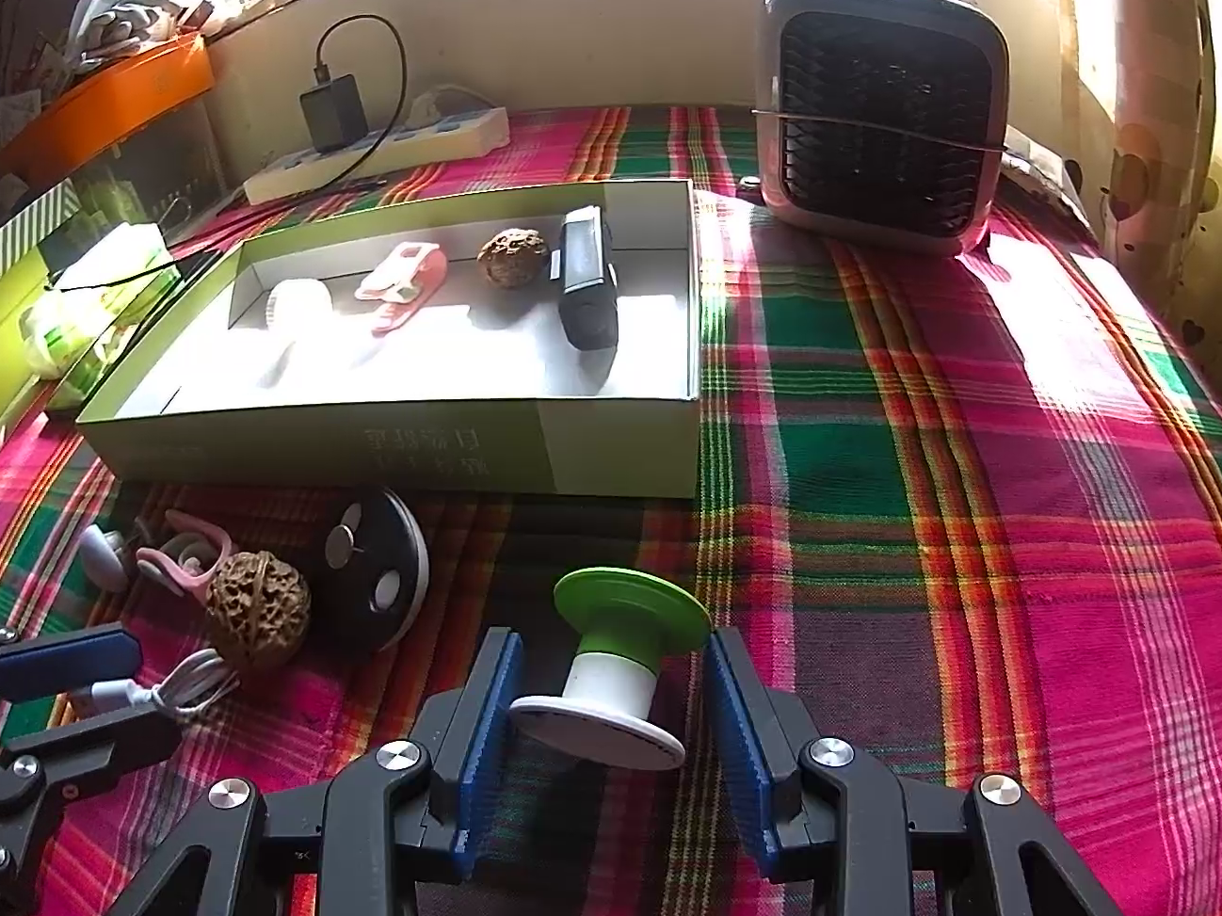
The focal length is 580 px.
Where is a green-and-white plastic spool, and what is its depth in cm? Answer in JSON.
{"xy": [635, 620], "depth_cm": 11.0}
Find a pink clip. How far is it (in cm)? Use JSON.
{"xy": [200, 543], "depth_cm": 14.6}
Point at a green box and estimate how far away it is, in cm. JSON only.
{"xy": [467, 429], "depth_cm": 14.3}
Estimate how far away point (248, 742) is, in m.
0.120
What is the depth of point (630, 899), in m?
0.095
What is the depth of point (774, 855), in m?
0.065
